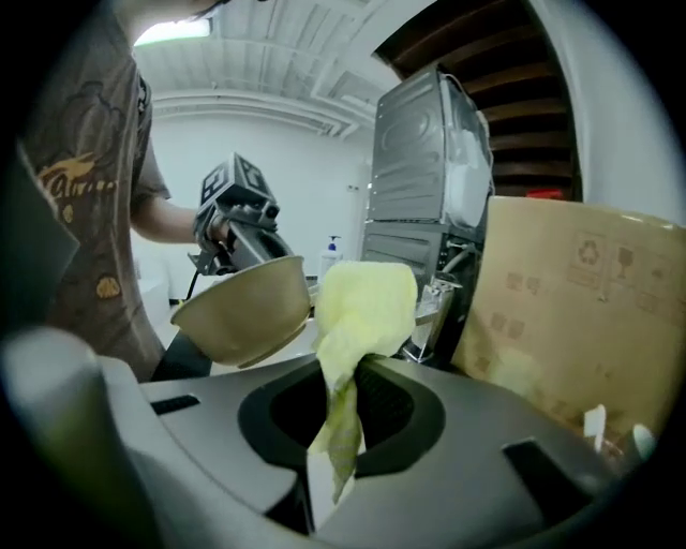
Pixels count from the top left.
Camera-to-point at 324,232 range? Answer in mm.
~2309 millimetres

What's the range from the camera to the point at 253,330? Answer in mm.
~83 millimetres

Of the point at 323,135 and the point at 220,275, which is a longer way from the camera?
The point at 323,135

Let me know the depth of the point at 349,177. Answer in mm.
~2262 millimetres

